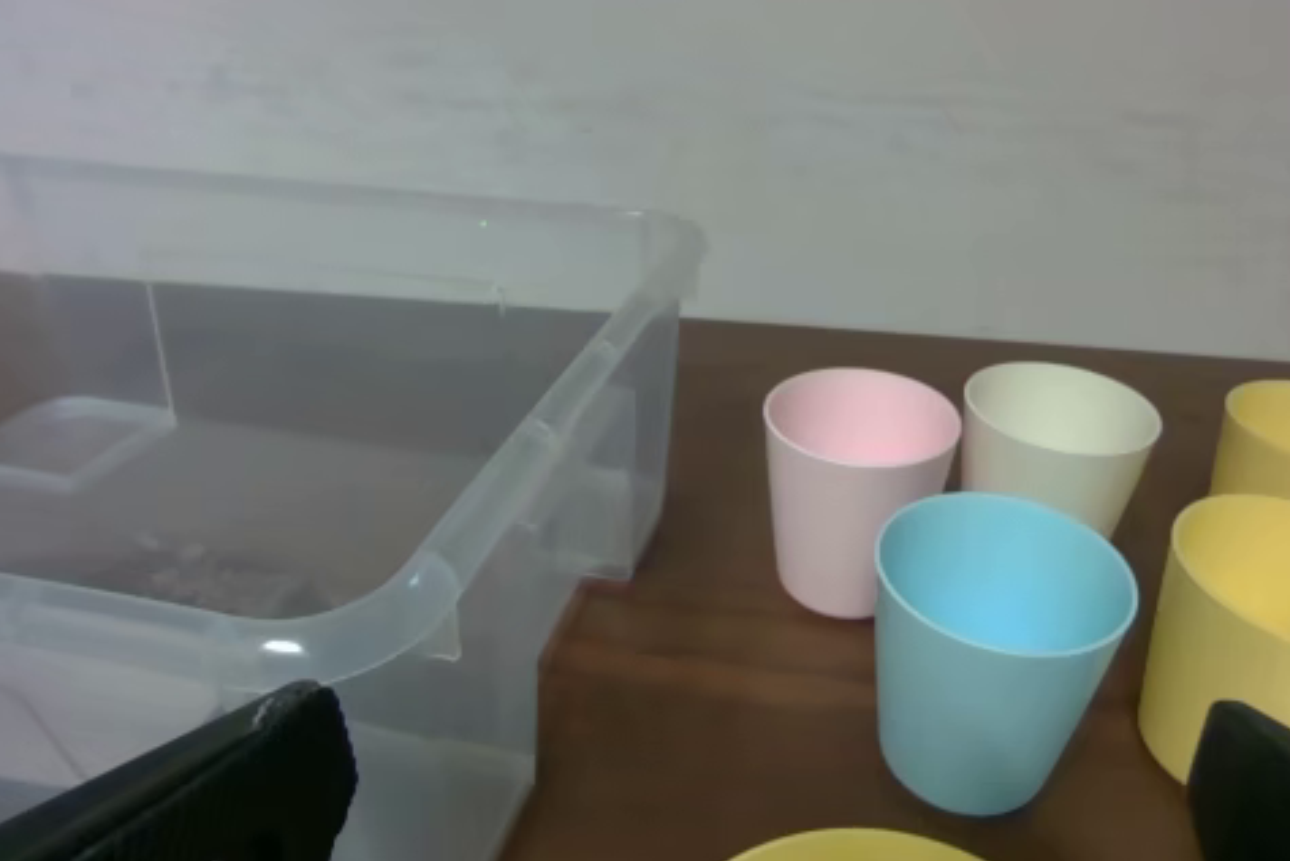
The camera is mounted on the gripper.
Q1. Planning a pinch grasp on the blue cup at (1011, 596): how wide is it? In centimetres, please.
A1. 6.9

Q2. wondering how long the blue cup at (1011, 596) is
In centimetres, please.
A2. 10.1

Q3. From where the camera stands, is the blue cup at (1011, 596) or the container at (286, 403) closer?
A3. blue cup

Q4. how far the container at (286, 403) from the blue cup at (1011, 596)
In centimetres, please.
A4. 35.4

